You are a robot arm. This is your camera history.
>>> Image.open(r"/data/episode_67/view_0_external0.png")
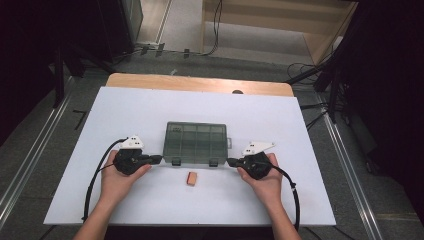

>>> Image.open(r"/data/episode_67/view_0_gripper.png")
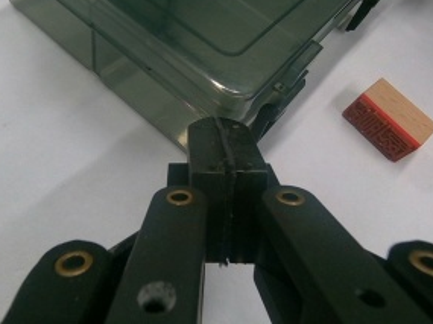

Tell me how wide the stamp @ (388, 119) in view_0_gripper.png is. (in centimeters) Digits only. 3.4
